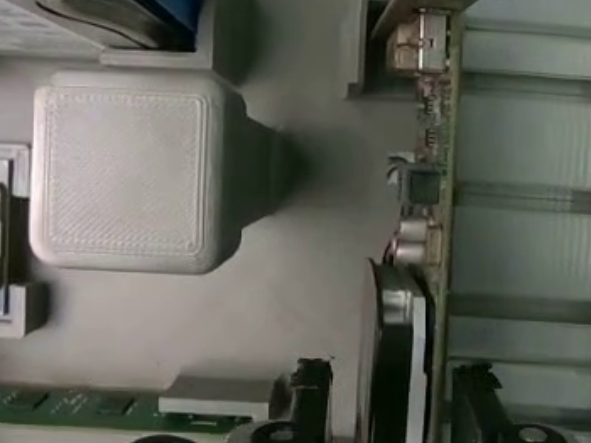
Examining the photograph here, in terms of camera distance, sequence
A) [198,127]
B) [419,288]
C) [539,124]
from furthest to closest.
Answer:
1. [539,124]
2. [419,288]
3. [198,127]

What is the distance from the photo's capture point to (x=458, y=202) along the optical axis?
23.4 centimetres

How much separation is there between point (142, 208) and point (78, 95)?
0.059 feet

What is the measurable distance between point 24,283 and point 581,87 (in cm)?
20.6

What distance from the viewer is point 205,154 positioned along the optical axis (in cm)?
9.3

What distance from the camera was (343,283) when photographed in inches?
9.24

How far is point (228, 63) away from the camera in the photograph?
0.211 meters

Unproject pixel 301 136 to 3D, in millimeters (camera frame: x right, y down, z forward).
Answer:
(2, -30, 232)

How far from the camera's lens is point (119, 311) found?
0.243 m

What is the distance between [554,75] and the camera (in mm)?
225

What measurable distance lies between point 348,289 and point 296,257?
2.2 cm

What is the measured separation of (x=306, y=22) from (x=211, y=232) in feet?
0.497

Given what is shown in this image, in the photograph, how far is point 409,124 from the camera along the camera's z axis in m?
0.228

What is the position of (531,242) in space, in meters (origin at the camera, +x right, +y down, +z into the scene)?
(0.084, 0.008, 0.231)

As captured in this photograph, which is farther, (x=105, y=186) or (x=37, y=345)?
(x=37, y=345)

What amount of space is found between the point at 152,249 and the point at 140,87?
0.022 meters

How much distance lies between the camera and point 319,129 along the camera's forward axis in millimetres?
231

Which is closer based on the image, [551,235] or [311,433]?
[311,433]

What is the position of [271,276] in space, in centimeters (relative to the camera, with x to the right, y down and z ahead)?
(-0.8, 1.9, 23.7)

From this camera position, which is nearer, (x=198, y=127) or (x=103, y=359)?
(x=198, y=127)

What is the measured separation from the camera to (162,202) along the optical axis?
0.094 metres

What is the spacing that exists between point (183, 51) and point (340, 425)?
13.7 cm

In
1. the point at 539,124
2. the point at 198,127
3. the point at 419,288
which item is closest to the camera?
the point at 198,127
